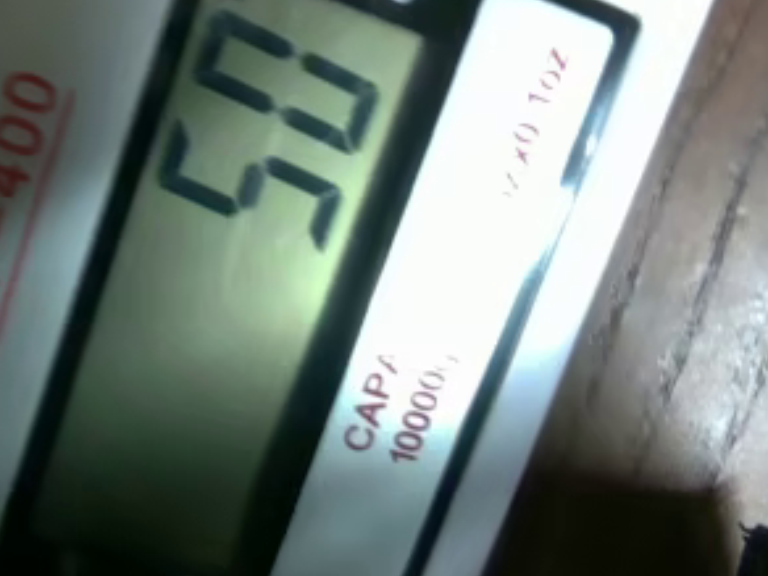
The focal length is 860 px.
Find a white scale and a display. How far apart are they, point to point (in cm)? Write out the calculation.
White scale: at (69, 145), depth ~ 7.3 cm
Display: at (272, 130), depth ~ 7.6 cm
Difference in the image plane ~ 1.7 cm
Depth difference = 7.6 - 7.3 = 0.3 cm
Distance = sqrt(difference in the image plane**2 + depth difference**2) = sqrt(1.7**2 + 0.3**2) = 1.7 cm
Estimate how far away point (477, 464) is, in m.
0.084
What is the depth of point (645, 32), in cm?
7.8
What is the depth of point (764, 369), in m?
0.096
